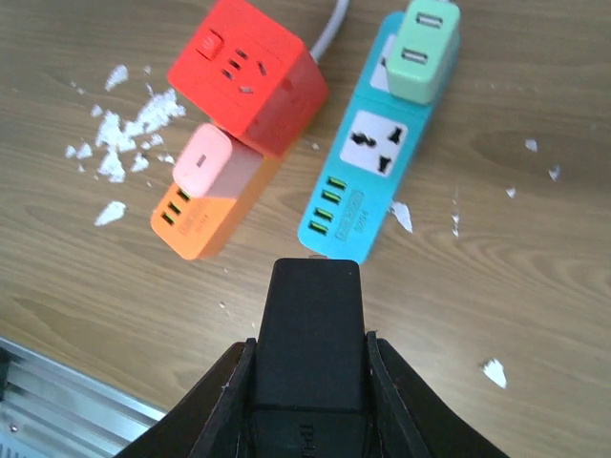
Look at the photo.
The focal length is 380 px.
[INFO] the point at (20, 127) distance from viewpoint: 14.2 inches
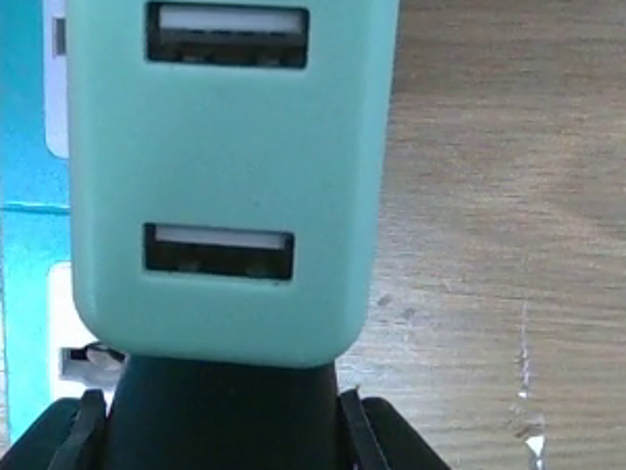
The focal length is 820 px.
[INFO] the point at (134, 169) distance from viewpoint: 2.5 inches
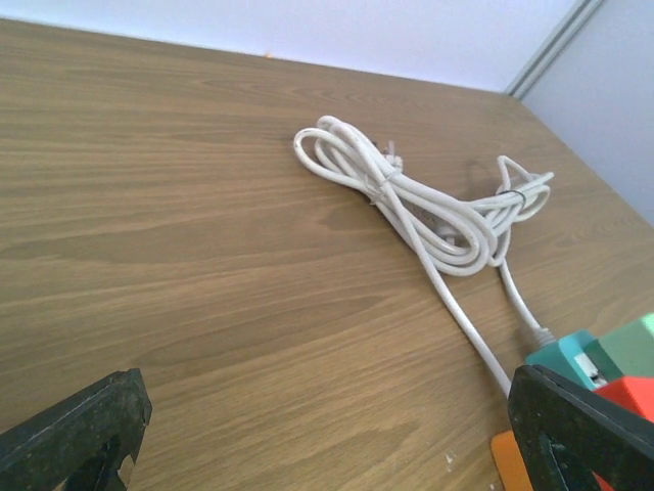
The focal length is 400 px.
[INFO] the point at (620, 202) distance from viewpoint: 23.6 inches
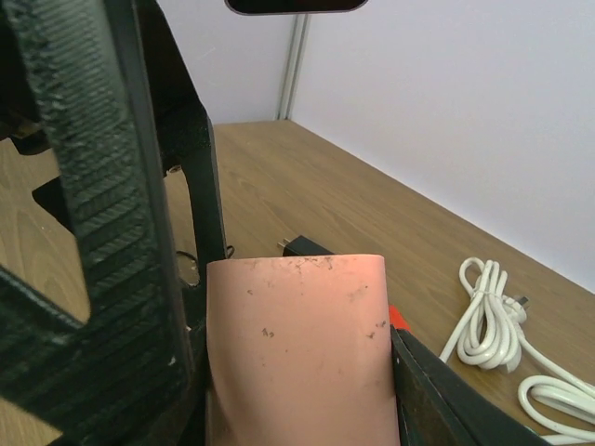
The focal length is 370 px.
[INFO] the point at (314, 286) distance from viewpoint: 3.1 inches
